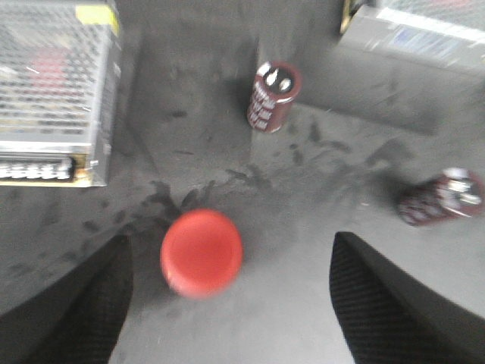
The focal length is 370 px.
Where does the red cap at 202,252 sit laterally compared with the fingertips in millimetres?
=> left: 15 mm
camera to the red cap at 202,252 distance pls
Measure in millimetres.
=> 181 mm
